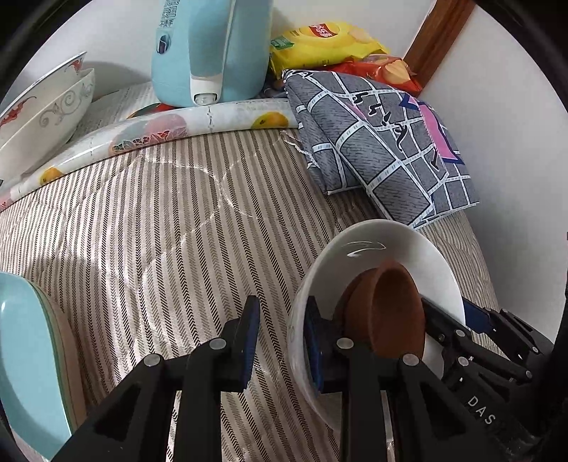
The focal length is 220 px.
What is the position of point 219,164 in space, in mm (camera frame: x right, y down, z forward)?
(-53, -73, 176)

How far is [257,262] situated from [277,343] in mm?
56

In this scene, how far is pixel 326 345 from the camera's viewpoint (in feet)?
0.247

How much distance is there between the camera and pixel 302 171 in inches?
7.64

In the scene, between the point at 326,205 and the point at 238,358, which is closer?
the point at 238,358

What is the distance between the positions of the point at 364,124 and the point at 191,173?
0.482 ft

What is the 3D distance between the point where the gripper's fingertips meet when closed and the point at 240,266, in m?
0.038

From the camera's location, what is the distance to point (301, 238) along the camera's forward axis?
0.541ft

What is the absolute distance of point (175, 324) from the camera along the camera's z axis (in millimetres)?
121

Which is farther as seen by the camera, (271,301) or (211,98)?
(211,98)

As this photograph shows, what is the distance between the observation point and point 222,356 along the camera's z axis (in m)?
0.071

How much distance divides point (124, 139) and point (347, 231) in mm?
200

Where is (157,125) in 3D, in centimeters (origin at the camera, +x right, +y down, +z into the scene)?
(-11.1, -11.0, 15.2)

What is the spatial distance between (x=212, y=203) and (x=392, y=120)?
0.685 feet

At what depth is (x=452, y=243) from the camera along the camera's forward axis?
21.8 cm

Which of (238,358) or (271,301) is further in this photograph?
(271,301)

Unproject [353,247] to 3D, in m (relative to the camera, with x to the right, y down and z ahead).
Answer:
(0.040, 0.000, 0.116)

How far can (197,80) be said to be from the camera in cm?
15.3

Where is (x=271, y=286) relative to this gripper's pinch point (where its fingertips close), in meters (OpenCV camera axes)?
(-0.006, -0.008, 0.014)

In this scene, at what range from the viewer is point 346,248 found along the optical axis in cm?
11.3

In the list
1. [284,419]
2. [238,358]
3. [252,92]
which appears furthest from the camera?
[252,92]

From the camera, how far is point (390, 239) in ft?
0.397

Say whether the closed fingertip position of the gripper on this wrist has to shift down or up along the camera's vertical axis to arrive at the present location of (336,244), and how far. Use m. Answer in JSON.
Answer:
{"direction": "up", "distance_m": 0.036}

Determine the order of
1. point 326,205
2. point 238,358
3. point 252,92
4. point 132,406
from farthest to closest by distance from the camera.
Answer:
point 252,92, point 326,205, point 238,358, point 132,406

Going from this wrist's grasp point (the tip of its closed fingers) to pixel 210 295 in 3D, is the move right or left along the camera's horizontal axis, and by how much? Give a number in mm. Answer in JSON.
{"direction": "left", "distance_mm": 45}

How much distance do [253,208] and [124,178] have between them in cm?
12.2

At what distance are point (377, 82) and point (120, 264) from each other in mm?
308
